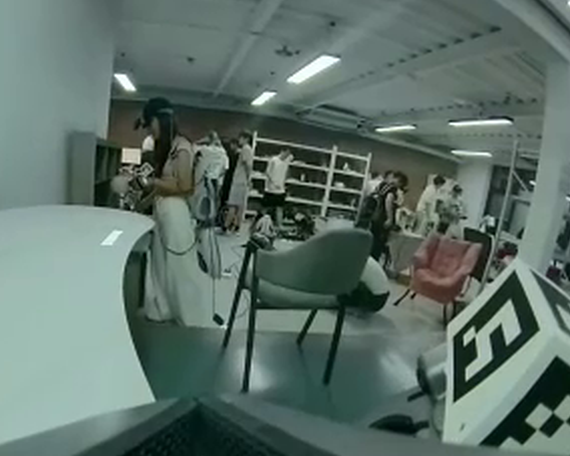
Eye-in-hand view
Query: Which has the larger distance to the camera, the point at [440, 286] or the point at [127, 71]?
Result: The point at [127, 71].
Query: Find a woman. Give the pixel, then the depth in centimeters. Not visible? Then just say N/A.
Result: [167, 183], 173 centimetres
